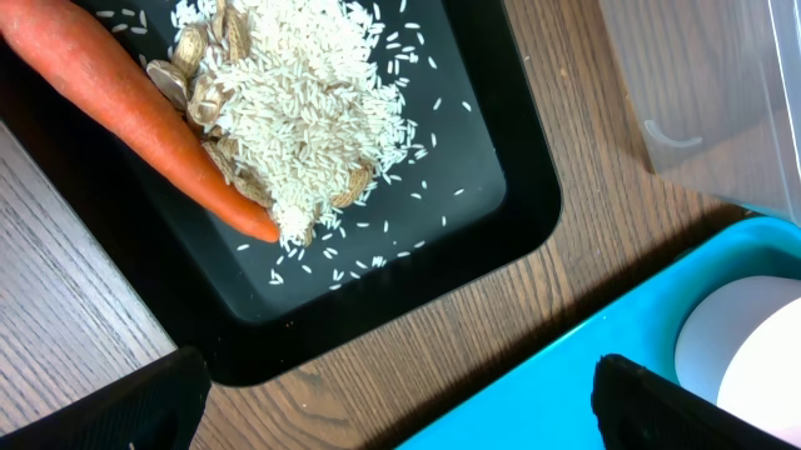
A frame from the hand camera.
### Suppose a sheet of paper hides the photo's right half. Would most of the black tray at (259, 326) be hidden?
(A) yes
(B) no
B

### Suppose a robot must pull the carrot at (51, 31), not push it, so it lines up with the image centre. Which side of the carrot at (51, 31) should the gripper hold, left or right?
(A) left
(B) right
B

